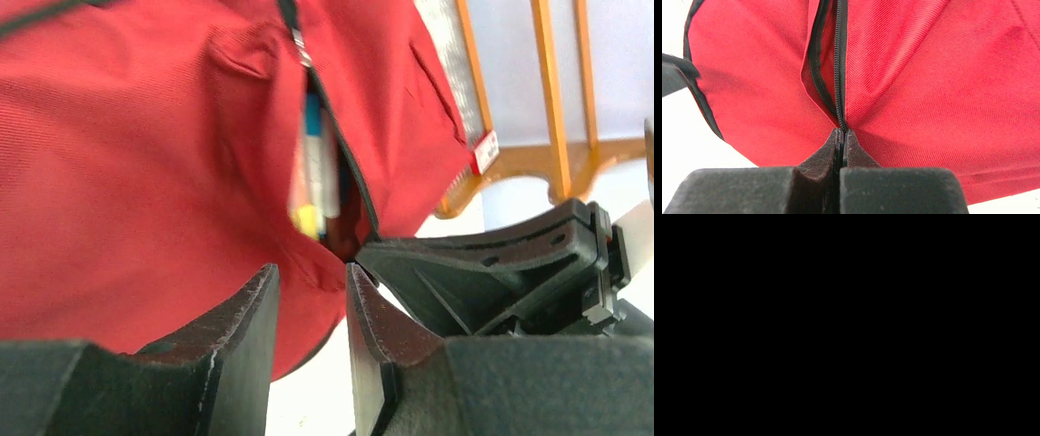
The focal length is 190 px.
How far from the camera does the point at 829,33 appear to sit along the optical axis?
0.178 metres

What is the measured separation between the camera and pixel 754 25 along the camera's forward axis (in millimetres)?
210

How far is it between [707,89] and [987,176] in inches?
13.38

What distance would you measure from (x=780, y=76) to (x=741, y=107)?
0.244ft

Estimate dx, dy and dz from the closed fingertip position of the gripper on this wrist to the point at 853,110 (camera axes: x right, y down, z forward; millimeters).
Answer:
(6, -17, 8)

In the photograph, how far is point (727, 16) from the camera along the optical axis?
8.49 inches

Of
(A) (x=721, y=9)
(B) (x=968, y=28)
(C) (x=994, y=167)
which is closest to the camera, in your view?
(B) (x=968, y=28)

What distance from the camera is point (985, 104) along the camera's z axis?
0.157m

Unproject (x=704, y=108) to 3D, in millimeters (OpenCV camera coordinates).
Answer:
(-201, 0, 261)

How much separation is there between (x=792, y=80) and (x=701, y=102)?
0.148 meters

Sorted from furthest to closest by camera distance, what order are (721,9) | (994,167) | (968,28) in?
(721,9) > (994,167) > (968,28)

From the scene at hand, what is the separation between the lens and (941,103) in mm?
157

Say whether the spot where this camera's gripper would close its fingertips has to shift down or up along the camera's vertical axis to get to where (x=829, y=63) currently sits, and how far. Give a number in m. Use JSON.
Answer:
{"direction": "up", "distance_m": 0.062}

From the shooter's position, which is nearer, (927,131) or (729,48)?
(927,131)

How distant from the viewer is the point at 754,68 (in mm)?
223

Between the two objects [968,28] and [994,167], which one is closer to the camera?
[968,28]

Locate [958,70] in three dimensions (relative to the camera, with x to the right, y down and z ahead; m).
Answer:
(0.085, -0.030, 0.153)

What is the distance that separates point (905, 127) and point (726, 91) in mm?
225

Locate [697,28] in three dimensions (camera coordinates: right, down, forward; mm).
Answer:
(-183, -95, 226)

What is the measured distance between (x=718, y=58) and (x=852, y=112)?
0.617ft

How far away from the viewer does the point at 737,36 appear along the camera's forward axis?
0.220 m

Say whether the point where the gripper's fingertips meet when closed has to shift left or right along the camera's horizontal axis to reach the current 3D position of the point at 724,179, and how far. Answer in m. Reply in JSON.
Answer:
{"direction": "left", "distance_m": 0.017}

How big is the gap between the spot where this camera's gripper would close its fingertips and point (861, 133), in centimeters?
2.3

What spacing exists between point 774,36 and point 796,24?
0.103 ft

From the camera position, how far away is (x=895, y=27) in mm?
146

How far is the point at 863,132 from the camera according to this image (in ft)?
0.552

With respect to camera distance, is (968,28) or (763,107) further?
(763,107)
